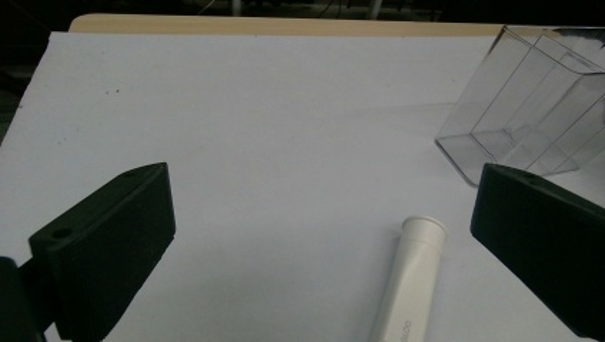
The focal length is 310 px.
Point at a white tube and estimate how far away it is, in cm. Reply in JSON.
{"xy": [401, 319], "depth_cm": 14.5}
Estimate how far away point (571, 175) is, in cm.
27.4
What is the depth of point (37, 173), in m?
0.195
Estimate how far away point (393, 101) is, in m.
0.309
